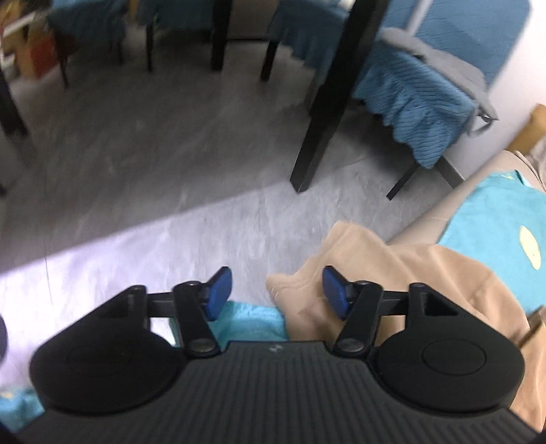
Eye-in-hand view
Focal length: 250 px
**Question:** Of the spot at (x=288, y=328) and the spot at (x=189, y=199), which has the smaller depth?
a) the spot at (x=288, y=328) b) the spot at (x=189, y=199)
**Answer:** a

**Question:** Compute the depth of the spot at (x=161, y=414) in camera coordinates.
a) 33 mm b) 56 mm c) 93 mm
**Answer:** a

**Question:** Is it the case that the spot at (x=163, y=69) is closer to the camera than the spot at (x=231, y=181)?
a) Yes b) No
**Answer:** b

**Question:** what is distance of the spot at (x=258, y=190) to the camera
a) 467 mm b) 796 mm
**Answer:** b

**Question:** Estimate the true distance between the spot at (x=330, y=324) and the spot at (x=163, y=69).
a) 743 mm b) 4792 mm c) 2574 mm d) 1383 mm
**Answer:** d

